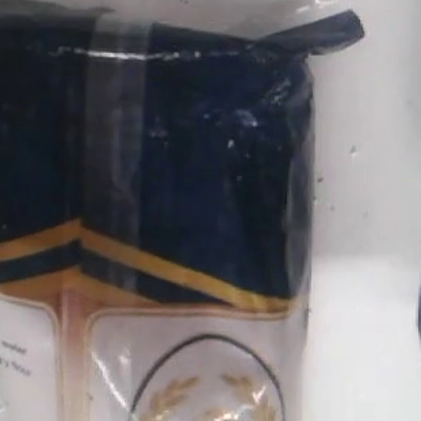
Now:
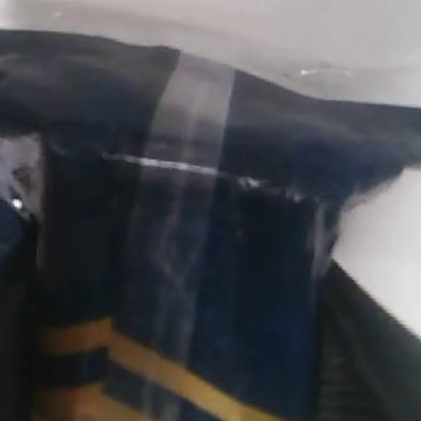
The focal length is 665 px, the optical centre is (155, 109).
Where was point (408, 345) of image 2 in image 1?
on the gripper
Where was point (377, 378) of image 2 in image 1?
on the gripper
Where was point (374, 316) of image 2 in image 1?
on the gripper
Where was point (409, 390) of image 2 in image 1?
on the gripper
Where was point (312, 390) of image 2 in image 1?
on the gripper
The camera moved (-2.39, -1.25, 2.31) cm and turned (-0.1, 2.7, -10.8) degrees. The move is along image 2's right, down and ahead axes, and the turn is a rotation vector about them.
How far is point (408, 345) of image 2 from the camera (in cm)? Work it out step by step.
In image 1: it moves with the camera, so can't triangulate
Depth ≈ 8.1 cm
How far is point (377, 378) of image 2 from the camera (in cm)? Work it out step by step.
In image 1: it moves with the camera, so can't triangulate
Depth ≈ 7.4 cm
